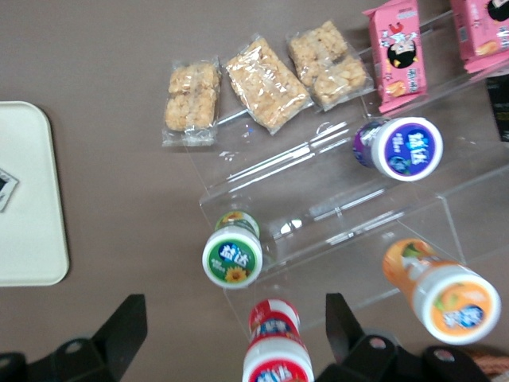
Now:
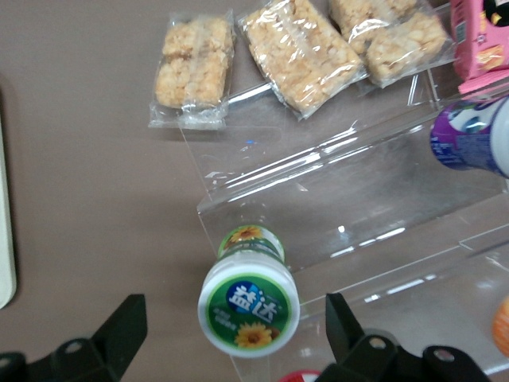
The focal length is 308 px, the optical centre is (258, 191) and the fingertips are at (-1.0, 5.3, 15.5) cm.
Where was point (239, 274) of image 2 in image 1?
[225, 238]
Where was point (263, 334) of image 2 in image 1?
[241, 273]
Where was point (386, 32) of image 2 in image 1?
[326, 71]
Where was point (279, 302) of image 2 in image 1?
[249, 254]
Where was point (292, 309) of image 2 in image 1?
[257, 258]
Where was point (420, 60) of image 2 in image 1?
[349, 91]
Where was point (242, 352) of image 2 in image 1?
[230, 285]
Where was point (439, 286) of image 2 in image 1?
[363, 243]
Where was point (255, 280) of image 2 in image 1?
[235, 242]
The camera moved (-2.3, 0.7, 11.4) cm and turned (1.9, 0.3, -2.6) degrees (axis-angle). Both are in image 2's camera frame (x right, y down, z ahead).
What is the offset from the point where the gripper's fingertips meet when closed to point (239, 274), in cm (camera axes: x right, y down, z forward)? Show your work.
In image 1: (225, 238)
Lens distortion: small
Corrected for the turn = (225, 238) rotated by (-1.9, -0.3, 2.6) degrees = (221, 247)
Parallax in y = 247 - 274 = -27 px
Pixels from centre = 247 - 191 = 56 px
Depth = (focal length × move down - pixels from centre × move ahead) / parallax = (308 × 0.7 - 56 × 11.4) / (-27) = (215.6 - 638.4) / (-27) = -422.8 / (-27) = 15.7 cm
Right of the camera = (x - centre x) × depth / focal length = (239 - 258) × 15.7 / 308 = -1.0 cm
Down from the camera = (y - centre y) × depth / focal length = (274 - 191) × 15.7 / 308 = 4.2 cm
From the fingertips = (right, down, depth) - fingertips = (-1.0, 4.2, 15.7) - (-1.0, 5.3, 15.5) = (0.0, -1.1, 0.2) cm
If I closed now, would that point be between the fingertips? maybe
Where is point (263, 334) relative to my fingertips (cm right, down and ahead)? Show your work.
In image 1: (241, 273)
Lens distortion: small
Corrected for the turn = (241, 273) rotated by (-1.9, -0.3, 2.6) degrees = (235, 283)
Parallax in y = 283 - 334 = -51 px
Pixels from centre = 283 - 191 = 92 px
Depth = (focal length × move down - pixels from centre × move ahead) / parallax = (308 × 0.7 - 92 × 11.4) / (-51) = (215.6 - 1048.8) / (-51) = -833.2 / (-51) = 16.3 cm
Right of the camera = (x - centre x) × depth / focal length = (263 - 258) × 16.3 / 308 = 0.3 cm
Down from the camera = (y - centre y) × depth / focal length = (334 - 191) × 16.3 / 308 = 7.6 cm
From the fingertips = (right, down, depth) - fingertips = (0.3, 7.6, 16.3) - (-1.0, 5.3, 15.5) = (1.3, 2.3, 0.8) cm
If I closed now, would that point be between the fingertips? no
